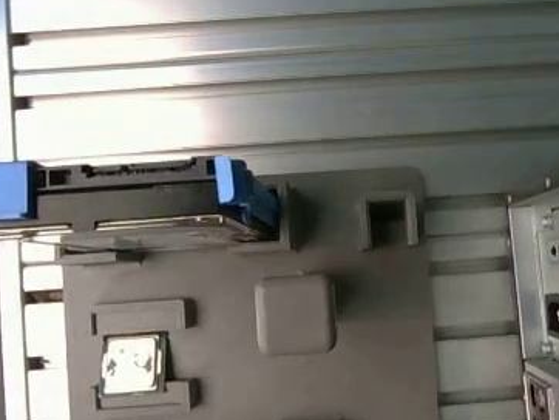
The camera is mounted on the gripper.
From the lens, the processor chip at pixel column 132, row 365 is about 13.8 inches away.
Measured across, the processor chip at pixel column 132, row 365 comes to 1.4 inches.
